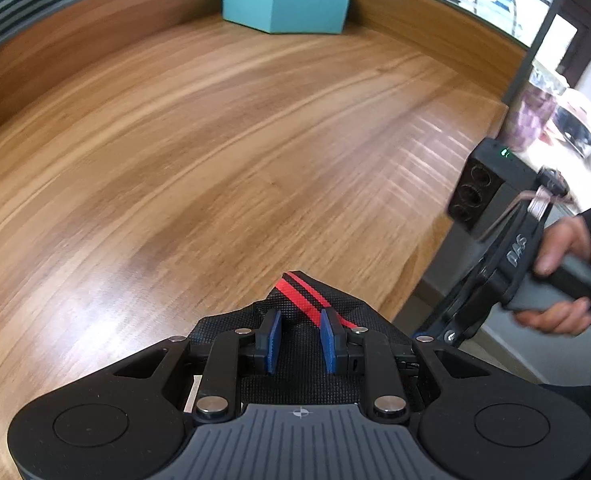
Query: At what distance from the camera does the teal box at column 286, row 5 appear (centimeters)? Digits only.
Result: 41.4
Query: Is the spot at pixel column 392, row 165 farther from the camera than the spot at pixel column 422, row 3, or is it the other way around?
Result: spot at pixel column 422, row 3
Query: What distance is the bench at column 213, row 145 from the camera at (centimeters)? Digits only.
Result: 27.9
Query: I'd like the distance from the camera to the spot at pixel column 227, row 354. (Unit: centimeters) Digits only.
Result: 8.4
